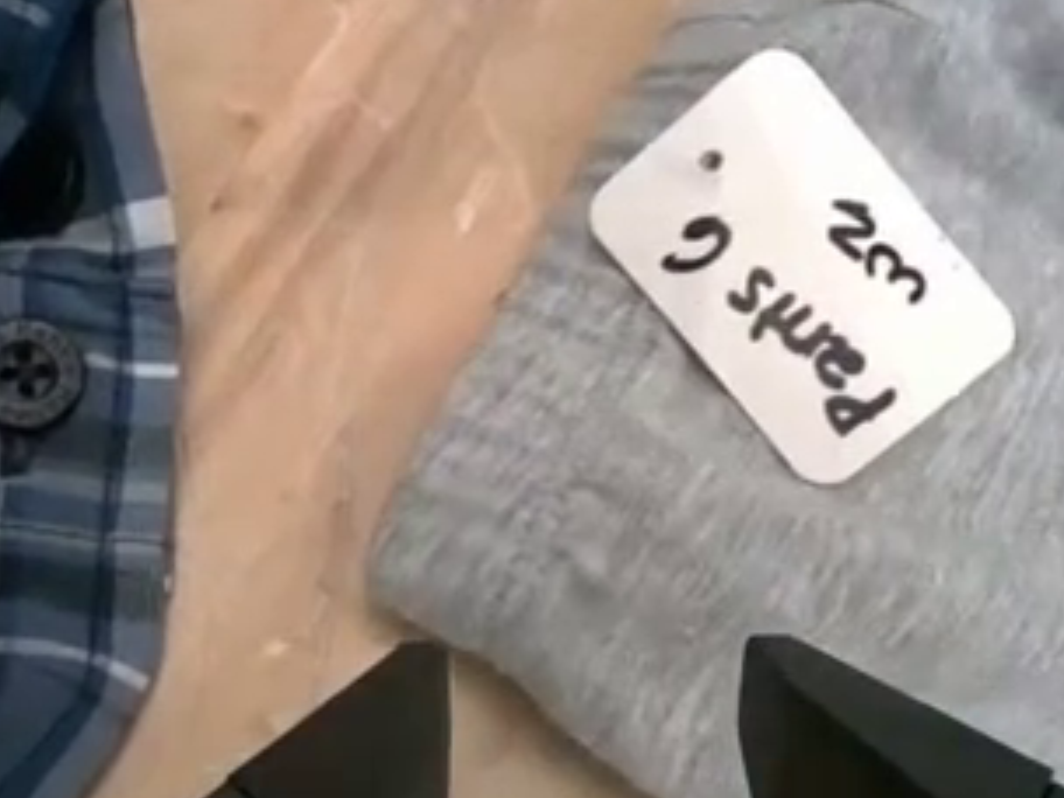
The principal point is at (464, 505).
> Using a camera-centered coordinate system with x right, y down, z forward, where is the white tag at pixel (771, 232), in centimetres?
(4.3, -3.8, 15.7)
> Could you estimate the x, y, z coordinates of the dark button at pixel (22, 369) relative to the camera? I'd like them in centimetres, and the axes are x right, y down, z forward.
(-5.3, -1.6, 13.5)
